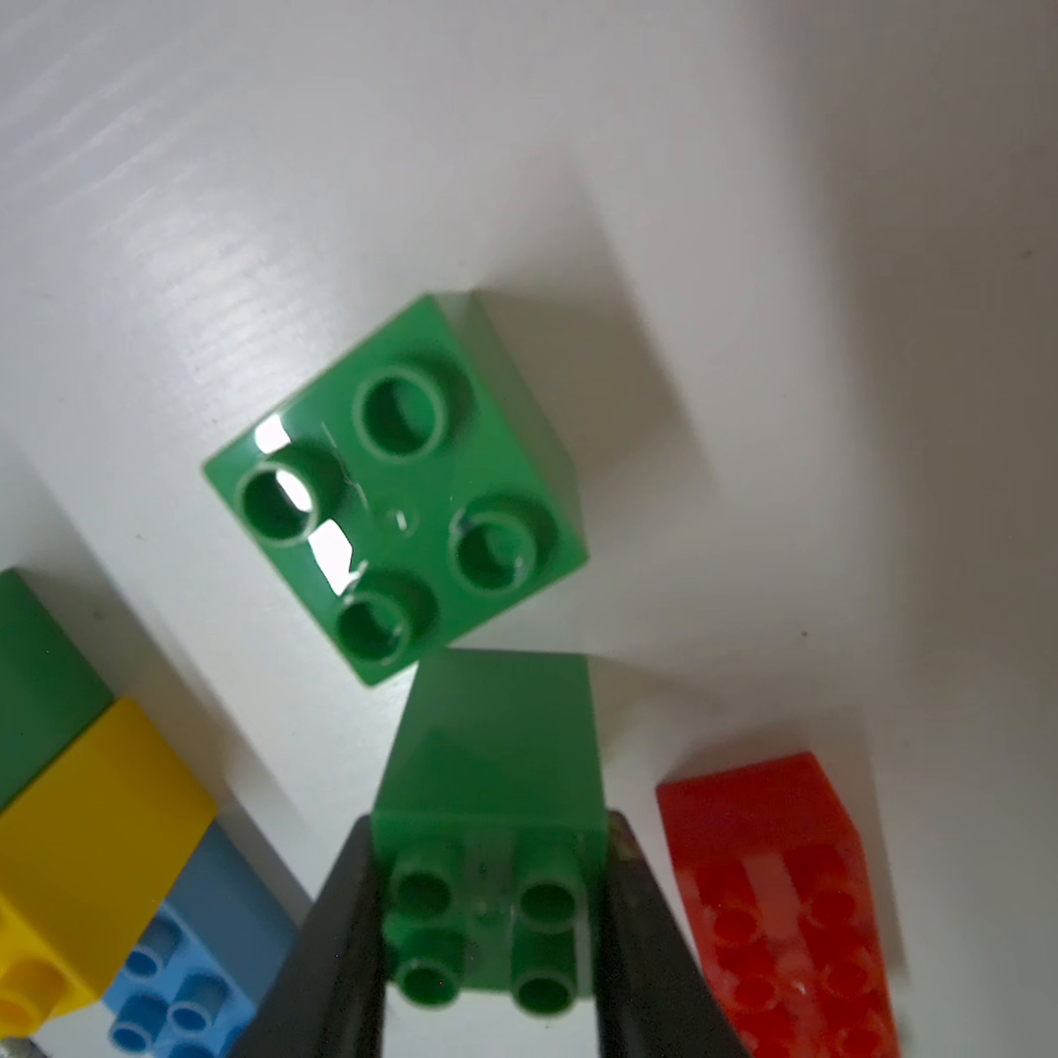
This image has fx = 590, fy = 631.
Input: I need the small green brick at pixel <493, 809> at the red lego brick at pixel <769, 861>. Do I move it left or right in the picture?
Output: right
Input: Would the small green brick at pixel <493, 809> be too wide for fingers opened to 2.8 in? Answer yes or no.
Output: no
Input: Give the horizontal direction the yellow brick at pixel <5, 938> has to move in to be centred in the image.
Output: right
